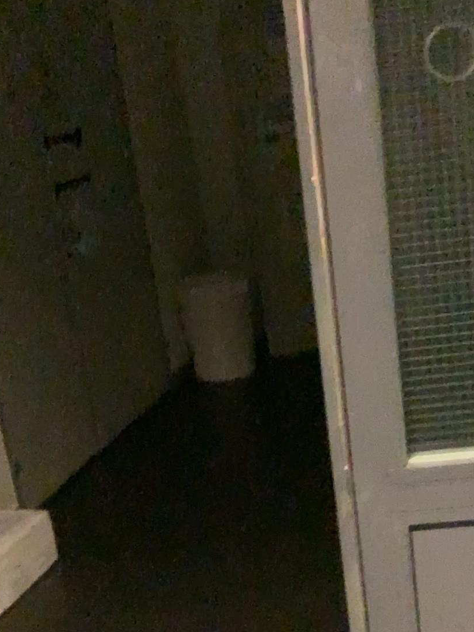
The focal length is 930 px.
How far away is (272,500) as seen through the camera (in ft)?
11.5

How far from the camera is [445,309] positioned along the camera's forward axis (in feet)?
3.65

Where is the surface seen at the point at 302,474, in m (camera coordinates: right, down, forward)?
(0.27, 0.64, 3.73)

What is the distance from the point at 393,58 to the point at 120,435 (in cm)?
362

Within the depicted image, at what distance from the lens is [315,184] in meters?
1.06

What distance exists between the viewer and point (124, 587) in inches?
119

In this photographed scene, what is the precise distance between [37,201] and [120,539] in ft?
4.81

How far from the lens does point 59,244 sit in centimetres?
410

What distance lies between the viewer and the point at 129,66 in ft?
16.0

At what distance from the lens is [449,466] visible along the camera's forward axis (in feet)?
3.72

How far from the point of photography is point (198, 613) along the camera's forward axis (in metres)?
2.80

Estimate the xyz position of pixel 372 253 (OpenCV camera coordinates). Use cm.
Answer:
(16, -7, 108)

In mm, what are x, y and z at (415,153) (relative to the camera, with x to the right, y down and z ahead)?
(204, -184, 1072)

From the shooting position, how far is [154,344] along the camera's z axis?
4963 millimetres
